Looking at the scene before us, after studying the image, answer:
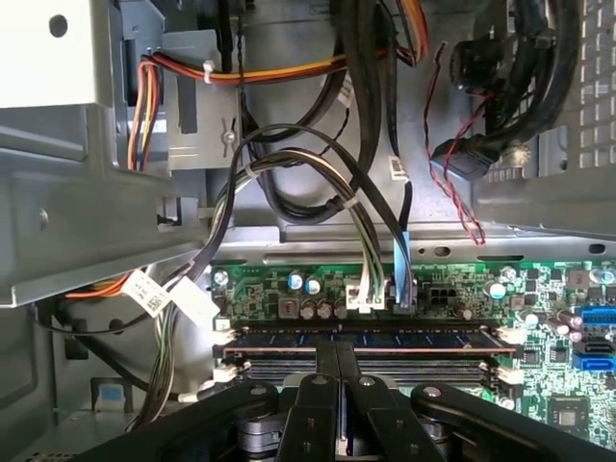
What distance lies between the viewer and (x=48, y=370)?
9.29 inches

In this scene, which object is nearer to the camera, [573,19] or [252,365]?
[573,19]

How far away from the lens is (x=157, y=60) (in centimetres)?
16.2

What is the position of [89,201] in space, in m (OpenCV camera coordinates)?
(-0.066, -0.010, 0.113)

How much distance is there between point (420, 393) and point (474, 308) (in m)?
0.114

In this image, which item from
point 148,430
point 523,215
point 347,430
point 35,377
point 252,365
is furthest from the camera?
point 35,377

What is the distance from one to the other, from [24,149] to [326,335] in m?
0.148

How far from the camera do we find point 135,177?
14.1 cm

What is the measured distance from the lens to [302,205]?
8.72 inches

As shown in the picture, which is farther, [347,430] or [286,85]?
[286,85]

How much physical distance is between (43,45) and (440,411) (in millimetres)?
119

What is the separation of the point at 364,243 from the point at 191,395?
144 millimetres

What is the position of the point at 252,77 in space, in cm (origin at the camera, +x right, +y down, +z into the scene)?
(-2.3, -6.4, 15.4)

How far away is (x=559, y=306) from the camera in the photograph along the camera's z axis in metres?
0.203

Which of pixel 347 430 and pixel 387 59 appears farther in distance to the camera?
pixel 387 59

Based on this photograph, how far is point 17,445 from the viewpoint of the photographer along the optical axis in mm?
206

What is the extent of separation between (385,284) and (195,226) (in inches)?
4.21

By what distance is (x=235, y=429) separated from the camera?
0.322 feet

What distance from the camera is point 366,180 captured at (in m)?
0.162

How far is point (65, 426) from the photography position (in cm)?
22.7

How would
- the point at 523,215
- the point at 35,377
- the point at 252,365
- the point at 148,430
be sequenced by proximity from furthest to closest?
the point at 35,377, the point at 252,365, the point at 523,215, the point at 148,430

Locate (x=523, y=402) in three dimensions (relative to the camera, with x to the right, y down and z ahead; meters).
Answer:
(0.119, 0.093, 0.208)

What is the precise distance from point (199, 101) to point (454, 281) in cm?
15.7
